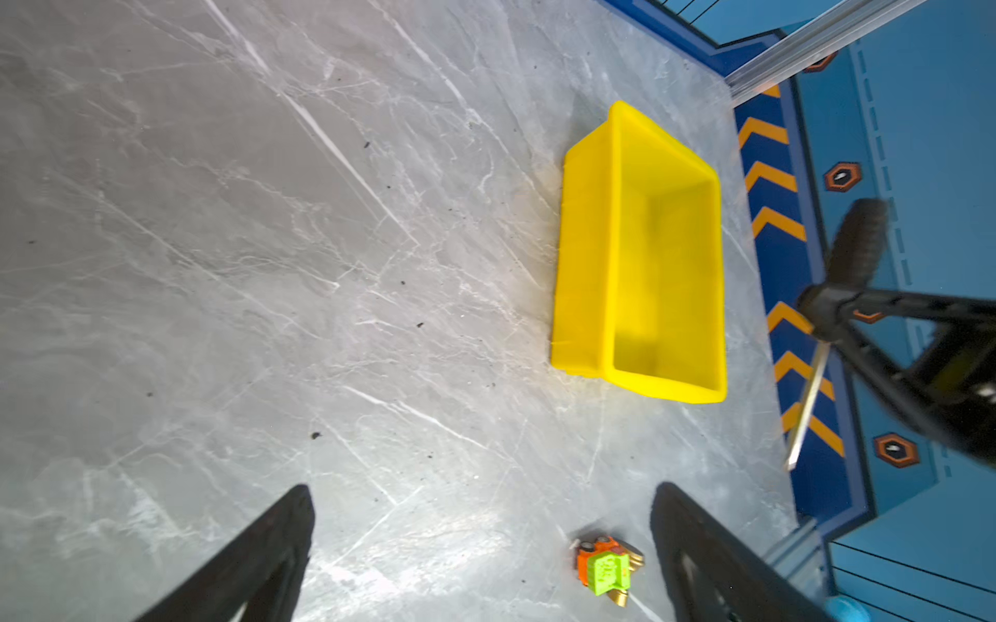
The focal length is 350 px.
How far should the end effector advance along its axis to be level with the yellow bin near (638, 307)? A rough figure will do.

Close to 12 inches.

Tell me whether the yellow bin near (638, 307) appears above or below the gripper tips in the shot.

The yellow bin near (638, 307) appears above the gripper tips in the shot.

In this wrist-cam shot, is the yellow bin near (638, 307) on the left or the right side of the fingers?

Right.

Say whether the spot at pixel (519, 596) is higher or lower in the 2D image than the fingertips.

In the 2D image, the spot at pixel (519, 596) appears lower than the fingertips.

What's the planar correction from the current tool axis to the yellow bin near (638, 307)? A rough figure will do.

It's 7 inches right and 4 inches down in the gripper's frame.

